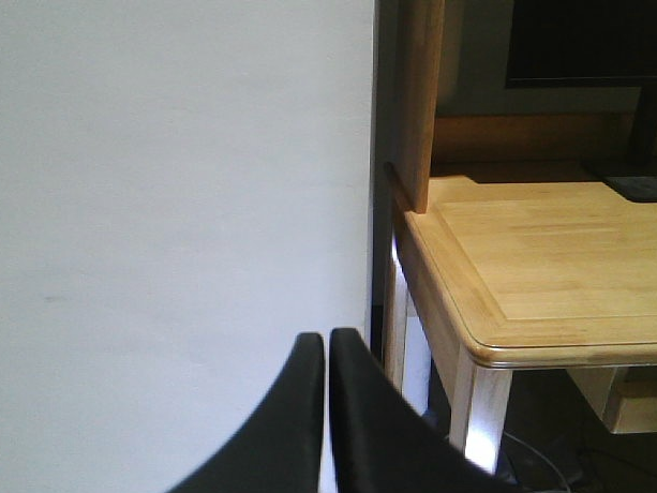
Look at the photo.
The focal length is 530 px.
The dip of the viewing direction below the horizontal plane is 27 degrees.
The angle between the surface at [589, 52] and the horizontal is 89 degrees.
